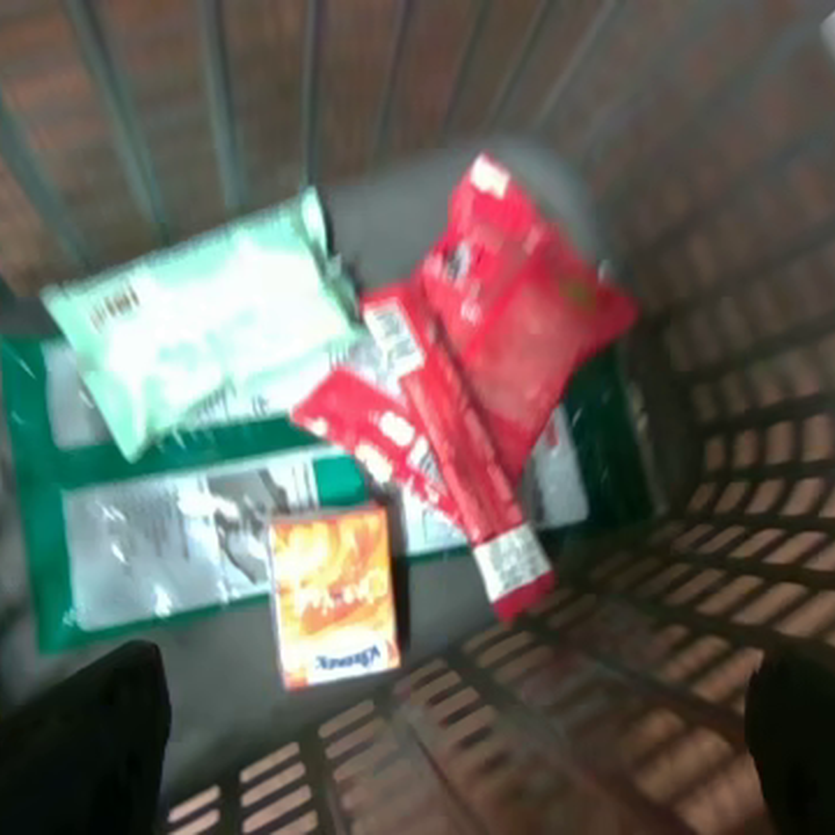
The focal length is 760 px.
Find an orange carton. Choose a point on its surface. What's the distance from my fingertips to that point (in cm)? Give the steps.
Where the fingertips would meet: pixel (446, 685), depth ≈ 9.5 cm
Orange carton: pixel (332, 548), depth ≈ 32.1 cm
Forward = object depth - fingertip depth = 32.1 - 9.5 = 22.6 cm
Right of the fingertips ≈ -5.1 cm
Down from the fingertips ≈ 2.2 cm
Straight-line distance = sqrt(forward^2 + right^2 + down^2) = sqrt(22.6^2 + (-5.1)^2 + 2.2^2) = 23.3 cm
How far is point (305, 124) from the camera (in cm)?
31.5
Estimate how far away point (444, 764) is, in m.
0.26
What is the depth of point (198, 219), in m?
0.34
